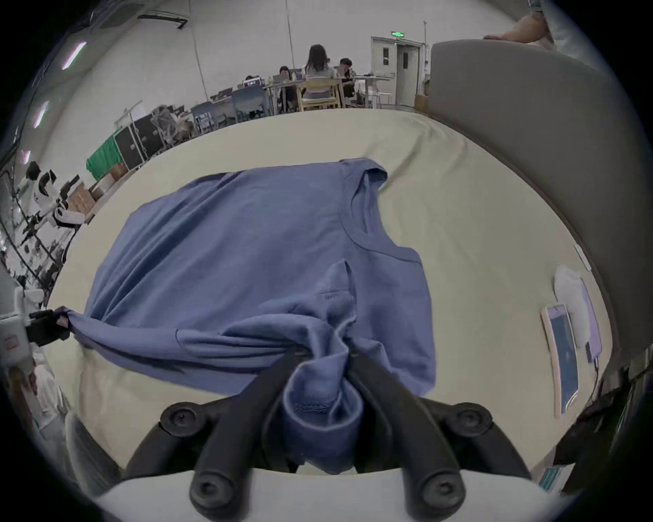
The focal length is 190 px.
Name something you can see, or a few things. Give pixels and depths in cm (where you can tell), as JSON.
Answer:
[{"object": "sleeve cloth", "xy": [323, 367]}, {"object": "phone", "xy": [562, 357]}, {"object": "shirt", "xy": [247, 230], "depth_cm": 24.8}, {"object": "grey padded headboard", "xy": [530, 142]}]

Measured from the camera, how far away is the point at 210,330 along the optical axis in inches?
6.49

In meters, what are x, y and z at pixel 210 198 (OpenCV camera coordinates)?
(-0.210, -0.114, 0.300)

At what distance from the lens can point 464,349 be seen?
14.3 centimetres

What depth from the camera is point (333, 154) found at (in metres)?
0.409

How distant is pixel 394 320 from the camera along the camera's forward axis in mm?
160

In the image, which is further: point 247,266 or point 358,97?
point 358,97

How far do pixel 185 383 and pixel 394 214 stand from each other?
30.7 cm

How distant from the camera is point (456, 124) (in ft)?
2.090

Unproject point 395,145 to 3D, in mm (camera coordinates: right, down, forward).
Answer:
(188, -314, 442)

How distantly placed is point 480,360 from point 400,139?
0.578 m

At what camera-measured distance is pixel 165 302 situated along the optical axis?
18.4cm

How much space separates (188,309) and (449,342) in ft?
0.904

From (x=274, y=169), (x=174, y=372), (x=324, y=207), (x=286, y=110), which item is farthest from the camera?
(x=286, y=110)

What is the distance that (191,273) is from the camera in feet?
0.692

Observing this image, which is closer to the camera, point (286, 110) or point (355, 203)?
point (355, 203)

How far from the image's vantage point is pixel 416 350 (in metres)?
0.142

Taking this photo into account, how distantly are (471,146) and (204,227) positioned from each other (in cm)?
85.2
